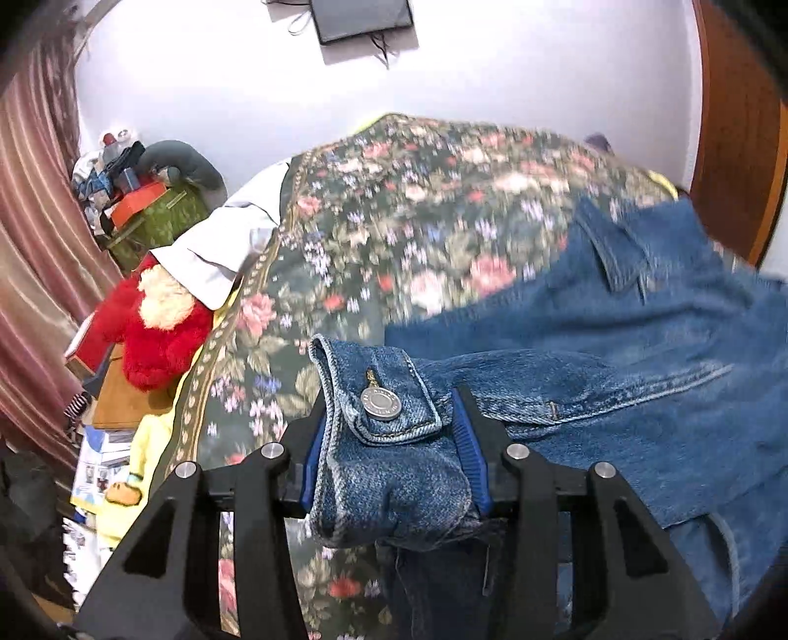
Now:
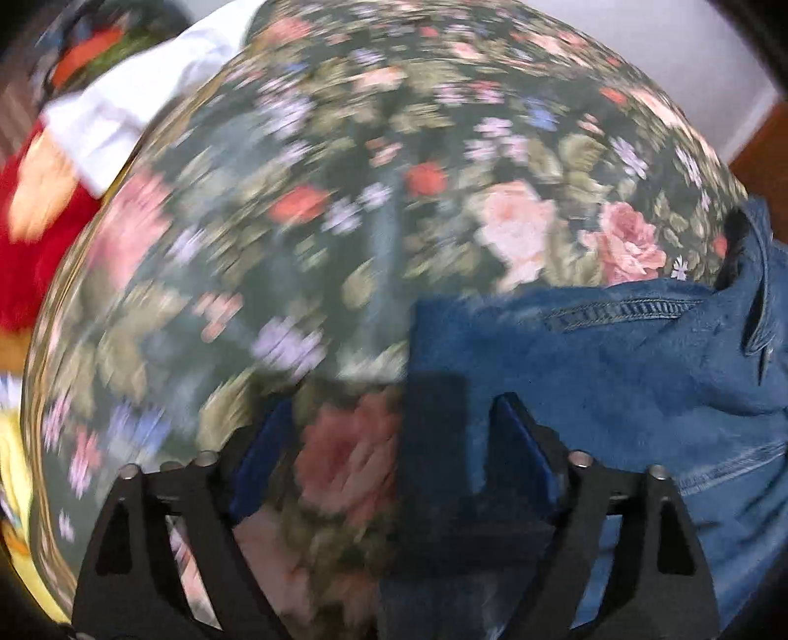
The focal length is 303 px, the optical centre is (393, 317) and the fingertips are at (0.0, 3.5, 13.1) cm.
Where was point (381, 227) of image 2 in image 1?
[369, 305]
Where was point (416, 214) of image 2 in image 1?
[383, 299]
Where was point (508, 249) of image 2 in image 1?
[425, 302]
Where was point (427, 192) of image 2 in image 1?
[387, 289]
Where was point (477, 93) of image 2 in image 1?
[403, 234]
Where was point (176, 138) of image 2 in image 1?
[267, 279]
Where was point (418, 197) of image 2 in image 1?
[383, 292]
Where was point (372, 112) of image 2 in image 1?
[358, 257]
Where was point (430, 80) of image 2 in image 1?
[383, 231]
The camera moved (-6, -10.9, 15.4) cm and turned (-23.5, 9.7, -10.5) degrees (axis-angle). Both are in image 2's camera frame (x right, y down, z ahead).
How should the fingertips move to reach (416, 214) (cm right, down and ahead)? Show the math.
In image 1: (383, 299)
Lens distortion: small
With the camera's turn undone = (383, 299) rotated by (23.5, -9.7, 10.5) degrees = (343, 155)
Shift in x = 343 - 416 = -73 px
Pixels from centre = 343 - 393 = -50 px
Depth = (focal length * move right - pixels from centre * move ahead) / shift = (303 * (-6) - (-50) * 15.4) / (-73) = (-1818 - (-770)) / (-73) = -1048 / (-73) = 14.4 cm
Right of the camera ~ 1.1 cm
Down from the camera ~ -5.1 cm
Offset = (right, down, depth) - fingertips = (1.1, -5.1, 14.4) - (0.0, 3.5, 13.1) = (1.1, -8.6, 1.3) cm
Would the fingertips close on that exact spot? no
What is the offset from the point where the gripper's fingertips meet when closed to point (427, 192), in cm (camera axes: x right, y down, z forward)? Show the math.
In image 1: (387, 289)
Lens distortion: small
With the camera's turn undone = (387, 289) rotated by (23.5, -9.7, 10.5) degrees = (349, 143)
Shift in x = 349 - 427 = -78 px
Pixels from centre = 349 - 393 = -44 px
Depth = (focal length * move right - pixels from centre * move ahead) / shift = (303 * (-6) - (-44) * 15.4) / (-78) = (-1818 - (-677.6)) / (-78) = -1140.4 / (-78) = 14.6 cm
Right of the camera ~ 1.7 cm
Down from the camera ~ -6.4 cm
Offset = (right, down, depth) - fingertips = (1.7, -6.4, 14.6) - (0.0, 3.5, 13.1) = (1.7, -9.9, 1.5) cm
Would the fingertips close on that exact spot? no
